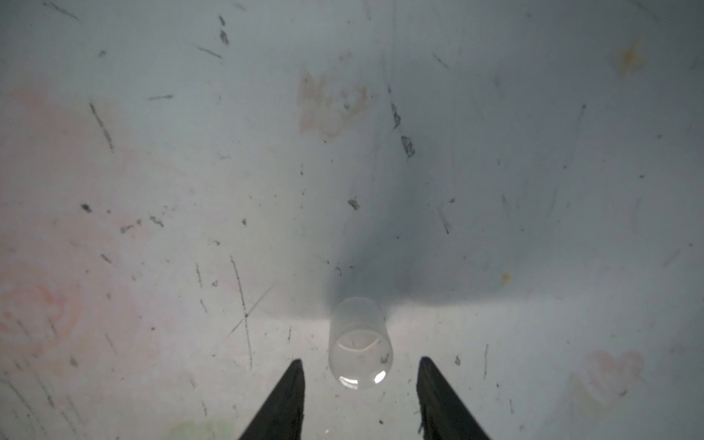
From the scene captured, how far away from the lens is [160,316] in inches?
4.31

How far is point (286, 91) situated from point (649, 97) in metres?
0.16

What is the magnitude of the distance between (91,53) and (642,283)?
10.31 inches

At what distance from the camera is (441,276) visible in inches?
4.62

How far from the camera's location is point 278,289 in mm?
112

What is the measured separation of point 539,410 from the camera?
136 millimetres

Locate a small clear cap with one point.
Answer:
(360, 342)

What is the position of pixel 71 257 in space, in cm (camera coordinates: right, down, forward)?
(-11.9, 1.0, 10.2)

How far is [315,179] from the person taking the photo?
10.5 cm

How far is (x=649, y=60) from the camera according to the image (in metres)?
0.11

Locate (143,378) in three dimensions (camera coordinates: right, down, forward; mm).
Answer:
(-99, 63, 114)

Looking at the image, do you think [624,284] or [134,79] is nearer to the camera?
[134,79]

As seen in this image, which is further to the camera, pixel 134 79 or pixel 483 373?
pixel 483 373

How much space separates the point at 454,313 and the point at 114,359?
157mm

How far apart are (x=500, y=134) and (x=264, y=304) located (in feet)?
0.41

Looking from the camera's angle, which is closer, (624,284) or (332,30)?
(332,30)

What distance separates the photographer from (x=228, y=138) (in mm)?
100

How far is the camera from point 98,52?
3.59 inches
